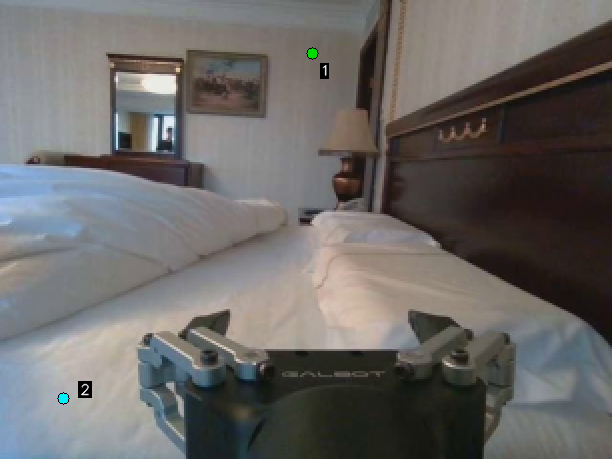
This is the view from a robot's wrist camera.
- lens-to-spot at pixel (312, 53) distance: 12.4 ft
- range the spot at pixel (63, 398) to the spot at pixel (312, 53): 12.7 ft
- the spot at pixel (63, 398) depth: 1.6 ft
